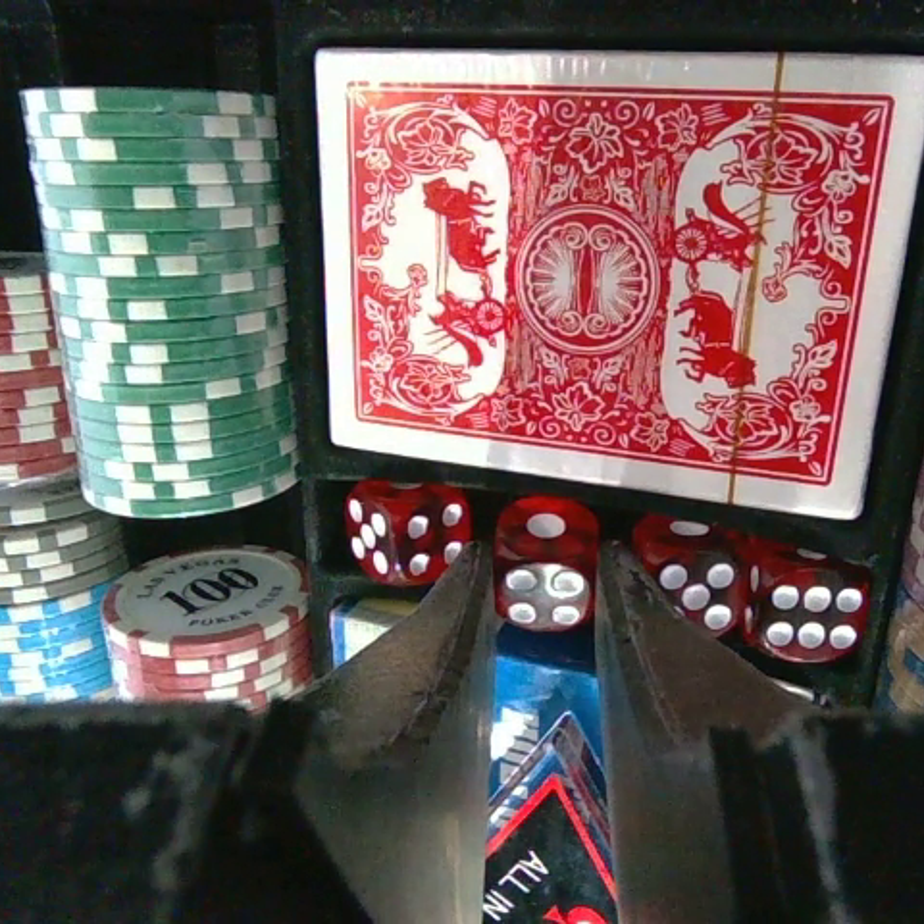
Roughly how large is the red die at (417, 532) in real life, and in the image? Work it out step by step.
Physical span ≈ 2.3 cm
Edge pixels: (349, 532), (470, 532)
Span in pixels = 470 − 349 = 121 px
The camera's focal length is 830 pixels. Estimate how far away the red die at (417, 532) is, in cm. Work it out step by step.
Depth = focal length × physical span / span in pixels = 830 × 2.3 / 121 = 15.8 cm
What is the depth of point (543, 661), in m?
0.148
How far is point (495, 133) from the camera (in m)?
0.123
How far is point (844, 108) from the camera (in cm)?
10.9
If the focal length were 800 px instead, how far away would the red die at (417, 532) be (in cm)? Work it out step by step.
Depth = focal length × physical span / span in pixels = 800 × 2.3 / 121 = 15.2 cm
